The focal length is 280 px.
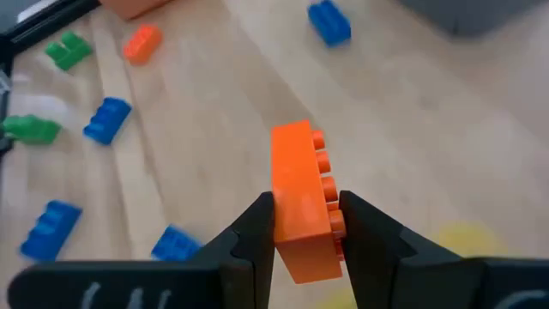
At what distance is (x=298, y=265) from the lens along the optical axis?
4.05 inches

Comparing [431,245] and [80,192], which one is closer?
[431,245]

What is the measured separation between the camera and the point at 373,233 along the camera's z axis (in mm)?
71

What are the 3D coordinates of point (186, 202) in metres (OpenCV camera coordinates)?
(-0.096, 0.049, 0.298)

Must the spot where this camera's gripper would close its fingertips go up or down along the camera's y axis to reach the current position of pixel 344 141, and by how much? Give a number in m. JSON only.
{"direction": "up", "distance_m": 0.034}

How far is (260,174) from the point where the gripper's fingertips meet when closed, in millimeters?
183

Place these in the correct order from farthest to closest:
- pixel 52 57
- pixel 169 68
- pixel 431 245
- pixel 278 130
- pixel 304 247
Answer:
pixel 52 57
pixel 169 68
pixel 278 130
pixel 304 247
pixel 431 245

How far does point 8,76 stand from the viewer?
0.53m

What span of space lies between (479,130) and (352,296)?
0.19 metres

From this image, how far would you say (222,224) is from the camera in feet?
0.90

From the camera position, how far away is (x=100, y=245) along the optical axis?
300mm

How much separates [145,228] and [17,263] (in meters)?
0.17

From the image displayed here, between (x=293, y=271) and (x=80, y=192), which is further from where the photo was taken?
(x=80, y=192)

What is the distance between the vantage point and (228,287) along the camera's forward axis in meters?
0.04

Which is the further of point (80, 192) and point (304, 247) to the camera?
point (80, 192)

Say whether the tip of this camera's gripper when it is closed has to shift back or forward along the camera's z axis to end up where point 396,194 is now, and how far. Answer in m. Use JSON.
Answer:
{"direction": "forward", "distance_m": 0.137}

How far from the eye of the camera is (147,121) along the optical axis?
0.37 metres

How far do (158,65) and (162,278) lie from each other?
0.45 metres

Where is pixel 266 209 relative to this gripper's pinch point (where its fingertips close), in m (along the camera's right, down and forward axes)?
(-0.014, -0.002, -0.020)

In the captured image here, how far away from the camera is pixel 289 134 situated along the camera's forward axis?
0.13m

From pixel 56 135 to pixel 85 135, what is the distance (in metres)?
0.09

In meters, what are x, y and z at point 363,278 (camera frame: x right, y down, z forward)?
(0.024, 0.033, 0.075)

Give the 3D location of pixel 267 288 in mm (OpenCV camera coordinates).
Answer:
(-3, 38, 80)

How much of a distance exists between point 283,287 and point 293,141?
161 millimetres

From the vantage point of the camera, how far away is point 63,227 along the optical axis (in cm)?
31.1

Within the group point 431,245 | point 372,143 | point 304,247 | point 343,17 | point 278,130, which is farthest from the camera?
point 343,17

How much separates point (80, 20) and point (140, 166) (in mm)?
436
